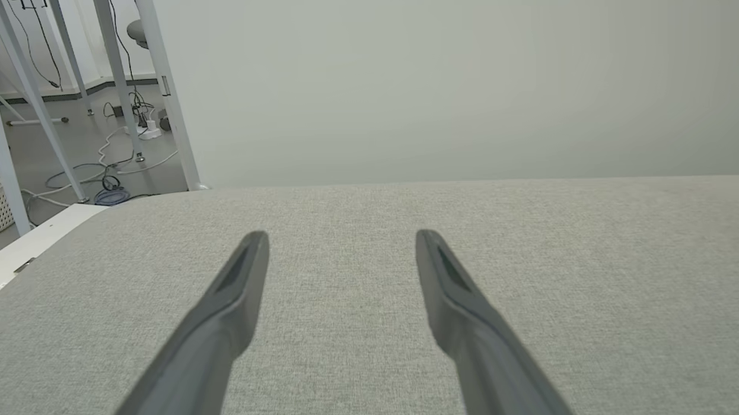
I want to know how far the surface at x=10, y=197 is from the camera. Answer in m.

0.841 metres.

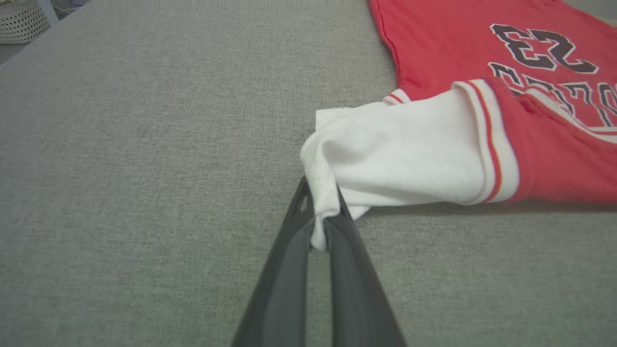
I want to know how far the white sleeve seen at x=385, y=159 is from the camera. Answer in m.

0.114 metres.

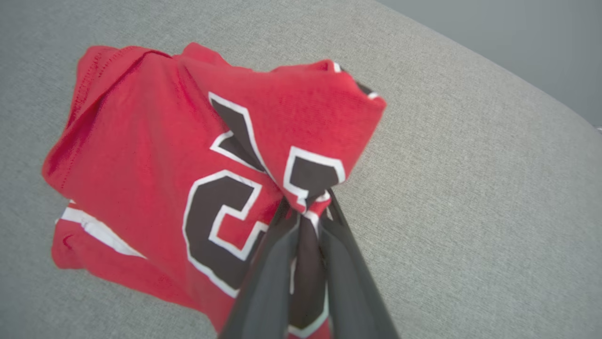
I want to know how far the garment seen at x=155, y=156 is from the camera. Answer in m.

0.121 metres.

